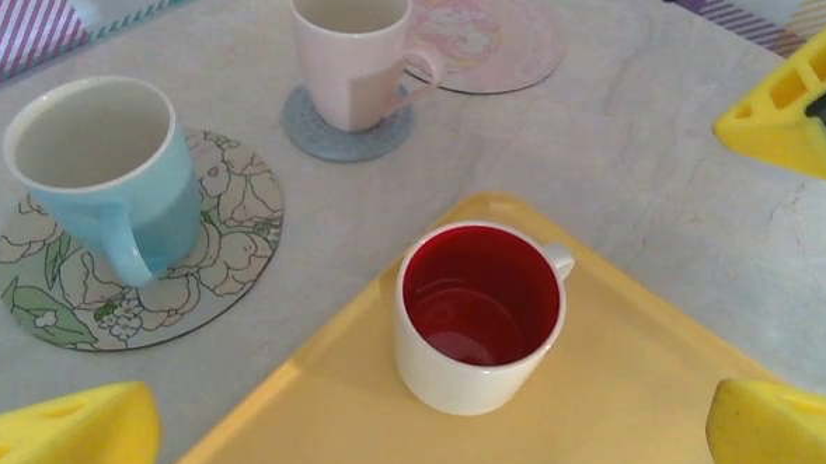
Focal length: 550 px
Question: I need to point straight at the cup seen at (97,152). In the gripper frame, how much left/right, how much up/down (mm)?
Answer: left 202 millimetres, then down 45 millimetres

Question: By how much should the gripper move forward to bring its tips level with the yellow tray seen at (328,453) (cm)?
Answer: 14.1 centimetres

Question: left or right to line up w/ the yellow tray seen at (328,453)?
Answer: left

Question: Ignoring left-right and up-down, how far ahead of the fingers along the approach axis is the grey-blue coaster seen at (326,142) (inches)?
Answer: 13.3 inches

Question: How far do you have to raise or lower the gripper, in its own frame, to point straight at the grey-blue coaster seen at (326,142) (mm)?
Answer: down 72 millimetres

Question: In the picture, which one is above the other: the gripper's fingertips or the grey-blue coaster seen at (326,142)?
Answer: the grey-blue coaster seen at (326,142)

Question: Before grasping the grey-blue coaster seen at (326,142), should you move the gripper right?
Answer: no

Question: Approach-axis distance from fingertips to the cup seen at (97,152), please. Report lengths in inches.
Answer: 9.7 inches

